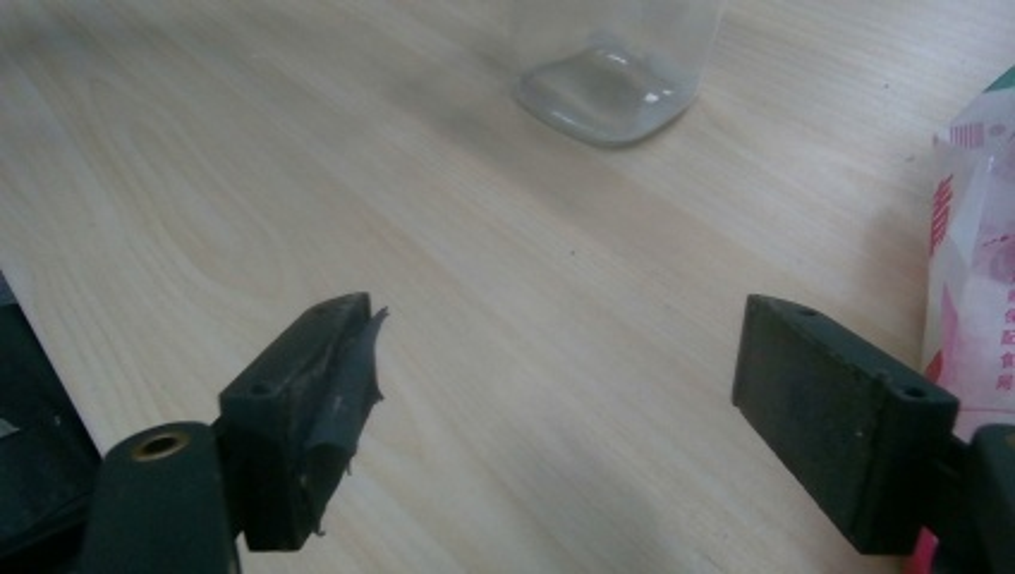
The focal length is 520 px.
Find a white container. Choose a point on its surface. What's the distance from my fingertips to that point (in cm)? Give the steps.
Where the fingertips would meet: at (547, 317), depth ≈ 11.2 cm
White container: at (611, 53), depth ≈ 25.9 cm
Forward = object depth - fingertip depth = 25.9 - 11.2 = 14.7 cm
Right of the fingertips ≈ 4.4 cm
Down from the fingertips ≈ -12.3 cm
Total distance = sqrt(forward^2 + right^2 + down^2) = sqrt(14.7^2 + 4.4^2 + (-12.3)^2) = 19.7 cm
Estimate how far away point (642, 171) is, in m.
0.209
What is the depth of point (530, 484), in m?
0.140
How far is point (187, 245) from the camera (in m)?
0.190
